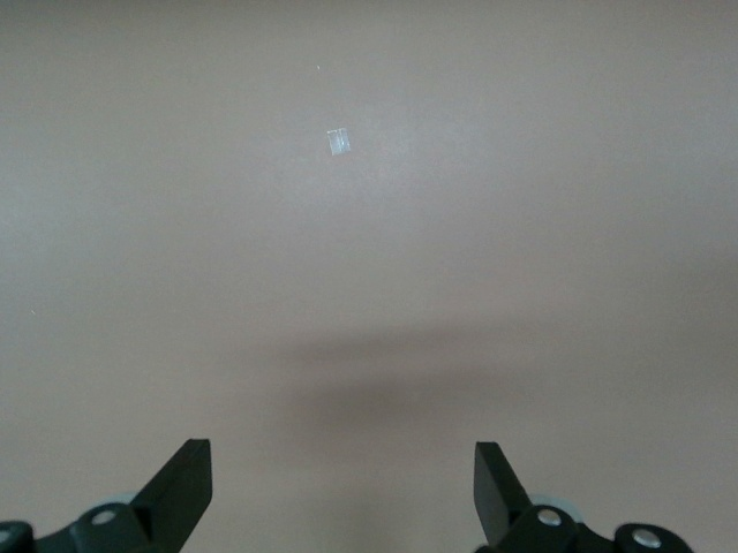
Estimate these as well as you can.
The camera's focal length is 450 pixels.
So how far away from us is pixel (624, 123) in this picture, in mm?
Pixel (624, 123) sits about 540 millimeters away.
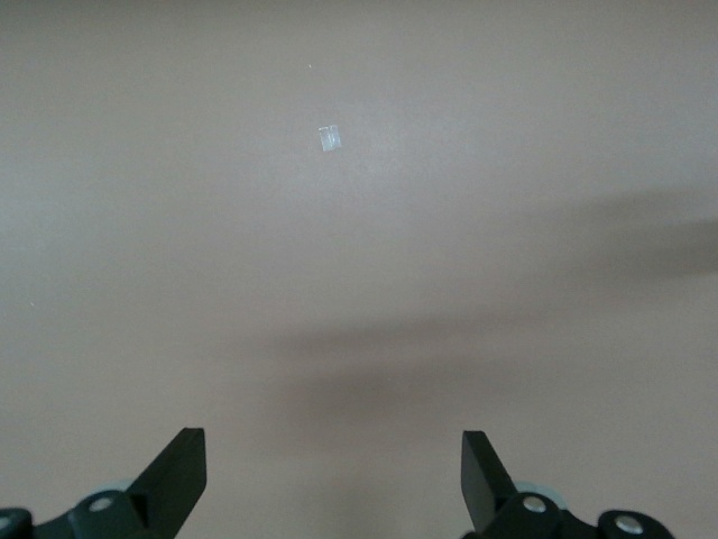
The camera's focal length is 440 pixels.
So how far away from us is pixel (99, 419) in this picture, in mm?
Pixel (99, 419) sits about 624 millimeters away.
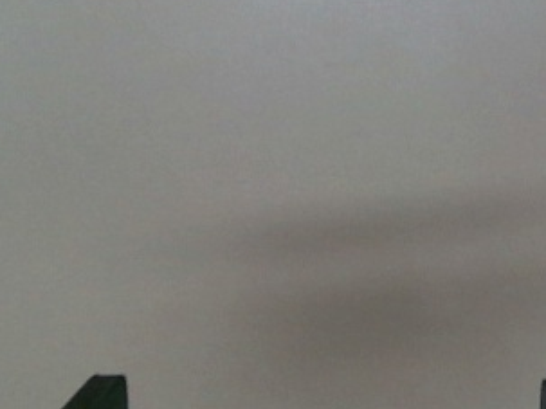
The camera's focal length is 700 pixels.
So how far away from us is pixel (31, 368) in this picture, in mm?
Pixel (31, 368) sits about 683 millimeters away.
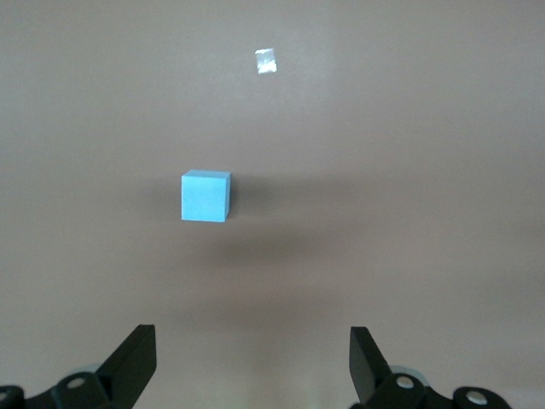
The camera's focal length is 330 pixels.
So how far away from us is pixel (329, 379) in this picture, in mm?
Pixel (329, 379) sits about 608 millimeters away.
